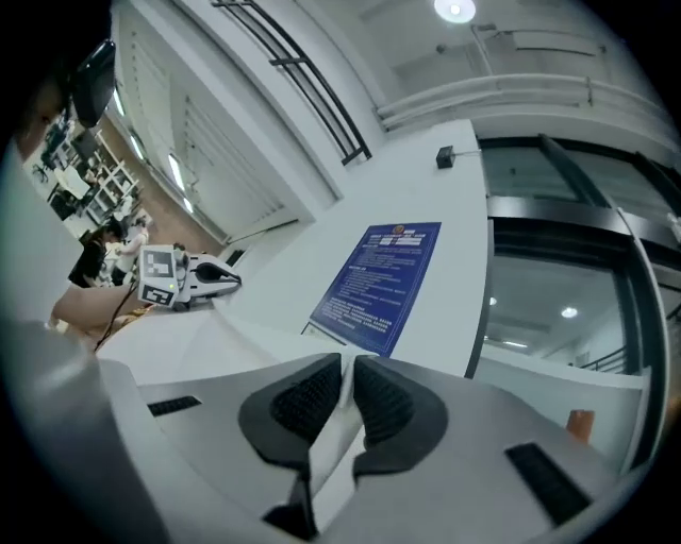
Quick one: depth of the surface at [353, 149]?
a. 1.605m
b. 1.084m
a
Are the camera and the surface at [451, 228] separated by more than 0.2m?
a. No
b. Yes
b
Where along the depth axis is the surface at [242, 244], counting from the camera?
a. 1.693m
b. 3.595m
b
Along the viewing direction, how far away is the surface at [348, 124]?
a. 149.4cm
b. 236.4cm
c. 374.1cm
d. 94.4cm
a
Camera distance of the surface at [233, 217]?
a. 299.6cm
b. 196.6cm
a
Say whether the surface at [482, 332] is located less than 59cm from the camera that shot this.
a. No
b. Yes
b
